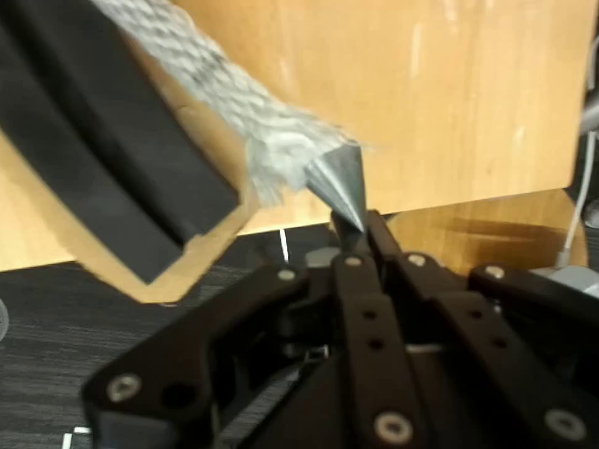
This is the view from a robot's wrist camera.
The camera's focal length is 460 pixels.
Q: How far does pixel (156, 391) sit from pixel (488, 369), in mm? No need to be exact.
A: 59mm
Q: Give me the range from the camera to pixel (488, 369). (Unit: mm) No need to be exact.
A: 81mm
Q: Please tell me the depth of pixel (578, 112) as seen from the camera. (Unit: mm) No need to be exact.
A: 341mm
Q: What depth does the camera see pixel (365, 367) at, in mm? No need to be exact.
A: 79mm
Q: Give the depth of pixel (156, 391) relative to the camera. (Unit: mm) No need to be exact.
A: 80mm
Q: Distance of pixel (7, 304) from camera < 1700mm?
A: yes
